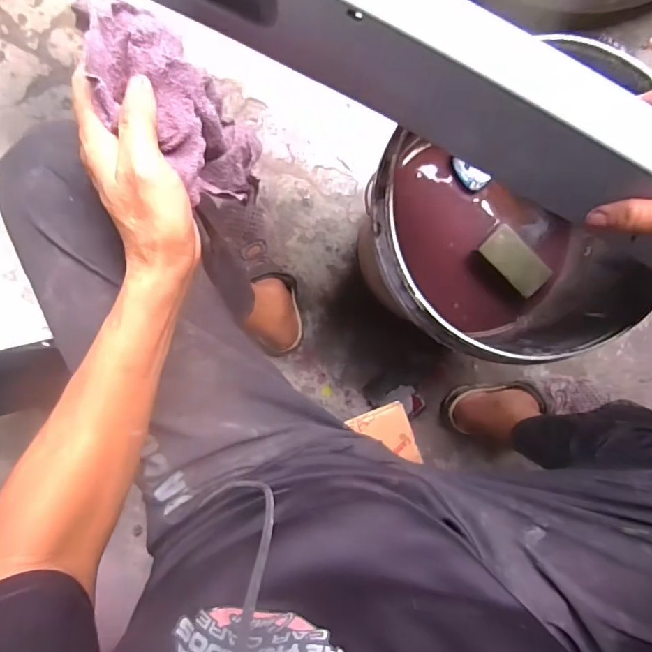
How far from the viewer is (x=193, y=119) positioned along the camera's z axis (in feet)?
1.098

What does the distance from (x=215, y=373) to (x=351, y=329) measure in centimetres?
42.3

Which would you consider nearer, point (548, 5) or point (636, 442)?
point (636, 442)

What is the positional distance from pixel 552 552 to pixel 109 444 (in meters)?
0.420

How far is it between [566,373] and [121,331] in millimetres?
770

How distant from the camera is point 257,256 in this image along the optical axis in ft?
2.458

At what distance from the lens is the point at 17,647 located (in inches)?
8.95

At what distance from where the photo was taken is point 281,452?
1.480ft

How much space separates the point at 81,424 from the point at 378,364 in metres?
0.591

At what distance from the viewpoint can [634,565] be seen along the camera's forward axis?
1.380 feet

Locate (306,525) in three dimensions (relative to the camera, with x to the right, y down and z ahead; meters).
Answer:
(-0.014, 0.140, 0.319)

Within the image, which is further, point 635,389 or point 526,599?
point 635,389

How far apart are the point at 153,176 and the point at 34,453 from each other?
0.676 feet

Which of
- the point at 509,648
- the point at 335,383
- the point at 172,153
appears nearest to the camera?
the point at 509,648

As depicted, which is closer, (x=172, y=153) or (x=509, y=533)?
(x=172, y=153)

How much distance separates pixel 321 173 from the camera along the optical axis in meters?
0.812

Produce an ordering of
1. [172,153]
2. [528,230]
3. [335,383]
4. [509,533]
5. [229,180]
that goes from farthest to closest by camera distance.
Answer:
[335,383] > [528,230] > [509,533] > [229,180] > [172,153]

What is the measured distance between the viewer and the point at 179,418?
0.423 metres

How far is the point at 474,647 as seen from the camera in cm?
26.4

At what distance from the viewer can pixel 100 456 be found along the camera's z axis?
1.043ft

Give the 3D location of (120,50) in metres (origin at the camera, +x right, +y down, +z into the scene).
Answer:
(-0.126, -0.168, 0.281)

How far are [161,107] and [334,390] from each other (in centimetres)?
57.4

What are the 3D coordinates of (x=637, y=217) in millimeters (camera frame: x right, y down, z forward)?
(215, -75, 334)
